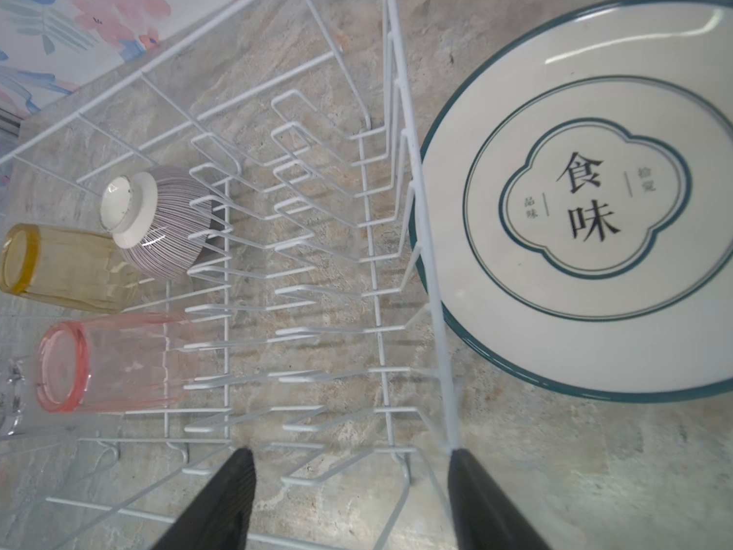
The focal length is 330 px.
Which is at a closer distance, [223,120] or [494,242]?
[494,242]

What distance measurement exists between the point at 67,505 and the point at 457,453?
1.725 ft

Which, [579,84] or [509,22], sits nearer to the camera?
[579,84]

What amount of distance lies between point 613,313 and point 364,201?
0.614 feet

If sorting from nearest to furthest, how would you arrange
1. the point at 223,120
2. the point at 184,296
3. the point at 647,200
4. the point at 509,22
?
the point at 647,200 < the point at 509,22 < the point at 184,296 < the point at 223,120

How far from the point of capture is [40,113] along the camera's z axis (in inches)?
22.31

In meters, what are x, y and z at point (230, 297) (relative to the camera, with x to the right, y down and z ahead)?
(-0.139, 0.022, 0.326)

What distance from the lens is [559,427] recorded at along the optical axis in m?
0.206

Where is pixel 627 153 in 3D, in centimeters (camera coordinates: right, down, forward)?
(14.3, -6.2, 18.8)

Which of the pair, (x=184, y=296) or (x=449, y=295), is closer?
(x=449, y=295)

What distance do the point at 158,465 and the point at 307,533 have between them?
0.604 feet

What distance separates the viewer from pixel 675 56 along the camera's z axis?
18.2 centimetres

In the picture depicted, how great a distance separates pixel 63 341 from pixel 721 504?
16.33 inches

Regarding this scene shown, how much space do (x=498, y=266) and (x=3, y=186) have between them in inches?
36.34

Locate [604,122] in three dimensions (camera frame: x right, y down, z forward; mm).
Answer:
(135, -81, 195)

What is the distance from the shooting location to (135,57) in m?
0.492

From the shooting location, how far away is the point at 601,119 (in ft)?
0.642

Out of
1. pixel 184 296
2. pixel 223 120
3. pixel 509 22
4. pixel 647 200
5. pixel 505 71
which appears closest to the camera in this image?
pixel 647 200

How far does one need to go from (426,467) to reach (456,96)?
0.235m

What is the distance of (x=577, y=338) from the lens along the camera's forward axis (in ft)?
0.583

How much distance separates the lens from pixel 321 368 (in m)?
0.275

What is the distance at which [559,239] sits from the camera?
19.4 cm

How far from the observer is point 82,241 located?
12.13 inches
